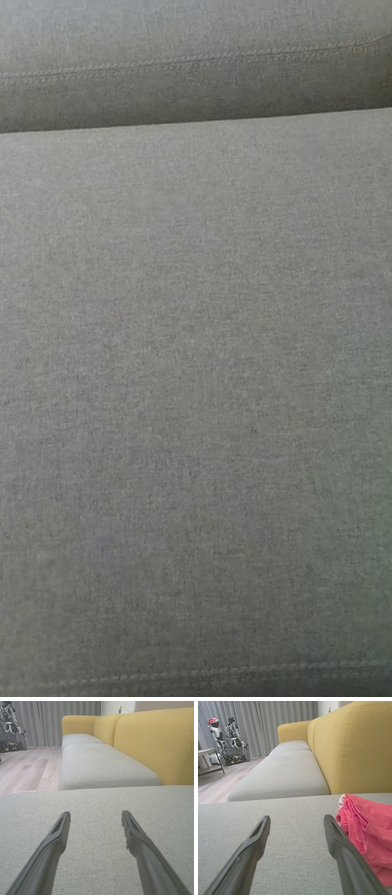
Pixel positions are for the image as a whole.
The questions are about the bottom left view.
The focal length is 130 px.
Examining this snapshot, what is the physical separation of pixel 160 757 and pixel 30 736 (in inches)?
135.66

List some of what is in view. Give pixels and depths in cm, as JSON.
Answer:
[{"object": "yellow backrest", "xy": [176, 744], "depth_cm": 68.4}]

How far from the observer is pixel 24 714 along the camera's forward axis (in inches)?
119.55

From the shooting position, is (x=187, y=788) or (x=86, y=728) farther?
(x=86, y=728)

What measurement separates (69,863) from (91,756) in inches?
31.26

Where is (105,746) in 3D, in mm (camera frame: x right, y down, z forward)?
(89, -540, 1394)

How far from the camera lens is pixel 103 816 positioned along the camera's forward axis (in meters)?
0.33

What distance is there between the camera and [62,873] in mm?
208

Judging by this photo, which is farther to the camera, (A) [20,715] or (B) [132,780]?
(A) [20,715]

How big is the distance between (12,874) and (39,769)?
1.78 m

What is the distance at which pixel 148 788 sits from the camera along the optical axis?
0.51 meters

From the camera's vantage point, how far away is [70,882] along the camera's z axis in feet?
0.65

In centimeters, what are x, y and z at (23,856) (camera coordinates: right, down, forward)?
(-13.6, 10.7, 23.3)

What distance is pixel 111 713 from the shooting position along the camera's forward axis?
8.240ft

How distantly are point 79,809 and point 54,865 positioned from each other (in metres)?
0.29

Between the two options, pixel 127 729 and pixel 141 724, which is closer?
pixel 141 724

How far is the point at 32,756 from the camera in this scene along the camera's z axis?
7.955ft

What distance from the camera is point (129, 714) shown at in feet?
4.30
